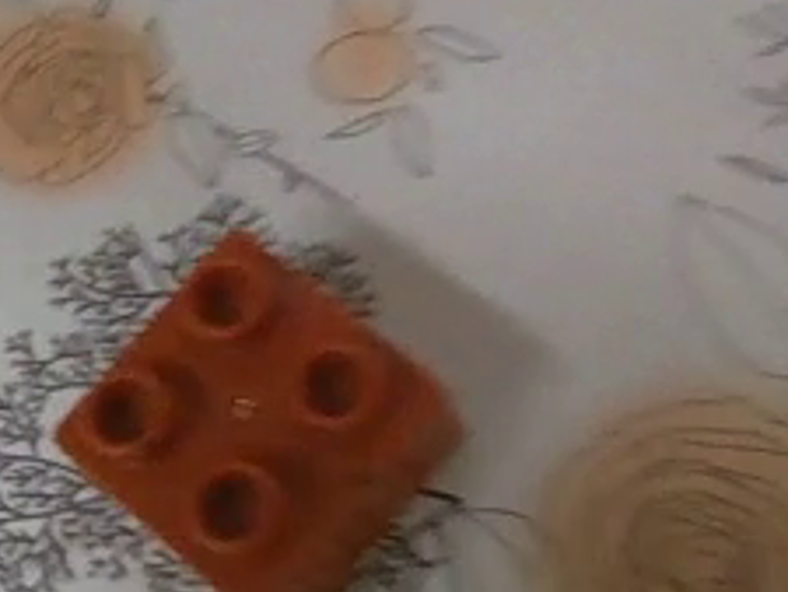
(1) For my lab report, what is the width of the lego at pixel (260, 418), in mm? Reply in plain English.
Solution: From the image, the width of the lego at pixel (260, 418) is estimated at 35 millimetres.
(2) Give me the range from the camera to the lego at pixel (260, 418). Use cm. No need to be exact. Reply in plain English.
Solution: From where the picture was taken, the lego at pixel (260, 418) is about 15 centimetres away.
